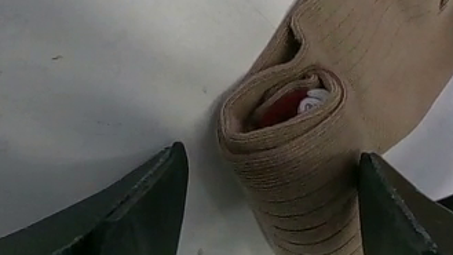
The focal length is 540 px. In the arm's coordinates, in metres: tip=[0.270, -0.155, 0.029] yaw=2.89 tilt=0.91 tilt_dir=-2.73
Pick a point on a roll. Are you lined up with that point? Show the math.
Roll: at (295, 105)
Where the gripper would land if lowered vertically: (271, 161)
Offset right in the picture ≈ 0.016 m
Offset up in the picture ≈ 0.010 m
Picture right, in the arm's axes = (cos(yaw), sin(yaw)) = (cos(2.89), sin(2.89)) = (-0.969, 0.249)
Picture up, in the arm's axes = (-sin(yaw), cos(yaw)) = (-0.249, -0.969)
Move = offset right × picture right + offset up × picture up = 0.016 × (-0.969, 0.249) + 0.010 × (-0.249, -0.969) = (-0.018, -0.006) m
Goal = tip + move = (0.270, -0.155) + (-0.018, -0.006) = (0.252, -0.161) m
Distance to move = √((-0.018)² + (-0.006)²) = 0.019 m
Lined up (within 0.02 m)? 0.019 < 0.02, so yes
